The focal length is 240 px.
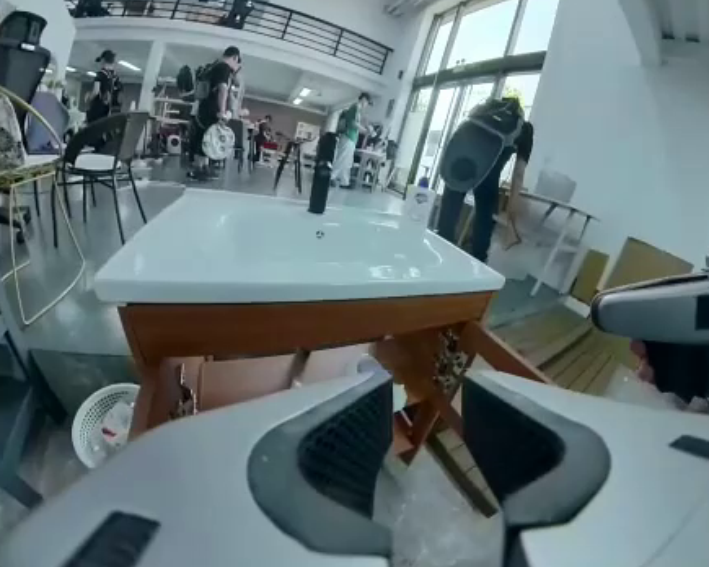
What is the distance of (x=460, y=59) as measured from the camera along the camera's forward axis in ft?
9.635

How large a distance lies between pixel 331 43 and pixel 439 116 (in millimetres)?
3101

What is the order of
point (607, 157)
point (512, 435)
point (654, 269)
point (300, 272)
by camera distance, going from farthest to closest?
1. point (607, 157)
2. point (654, 269)
3. point (300, 272)
4. point (512, 435)

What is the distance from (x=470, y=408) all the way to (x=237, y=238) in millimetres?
488

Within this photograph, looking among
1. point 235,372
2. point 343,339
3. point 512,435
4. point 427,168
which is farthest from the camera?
point 427,168

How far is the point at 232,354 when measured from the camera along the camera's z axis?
0.305m

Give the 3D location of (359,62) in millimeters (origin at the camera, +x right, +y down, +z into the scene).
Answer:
(-202, -4977, 4414)

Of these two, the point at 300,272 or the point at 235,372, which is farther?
the point at 235,372

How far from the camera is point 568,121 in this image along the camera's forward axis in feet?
4.881

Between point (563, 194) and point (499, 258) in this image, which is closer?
point (563, 194)

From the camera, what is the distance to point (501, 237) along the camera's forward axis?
208.6 cm

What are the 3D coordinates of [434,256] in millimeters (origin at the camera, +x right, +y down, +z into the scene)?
(164, -54, 489)

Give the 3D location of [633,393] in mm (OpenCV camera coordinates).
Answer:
(1803, 872, 954)

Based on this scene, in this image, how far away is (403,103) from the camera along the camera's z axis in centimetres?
432.3

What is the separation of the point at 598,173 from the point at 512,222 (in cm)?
96.3

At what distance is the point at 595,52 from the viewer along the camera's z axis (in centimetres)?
99.0

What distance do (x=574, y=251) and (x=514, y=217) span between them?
665mm

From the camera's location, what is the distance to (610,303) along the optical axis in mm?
94

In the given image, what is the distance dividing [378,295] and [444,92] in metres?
4.883

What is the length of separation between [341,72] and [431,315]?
6203 mm

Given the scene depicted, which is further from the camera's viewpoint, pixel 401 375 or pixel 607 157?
pixel 607 157

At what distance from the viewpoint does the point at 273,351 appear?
323 millimetres

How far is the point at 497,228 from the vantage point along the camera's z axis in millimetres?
2154
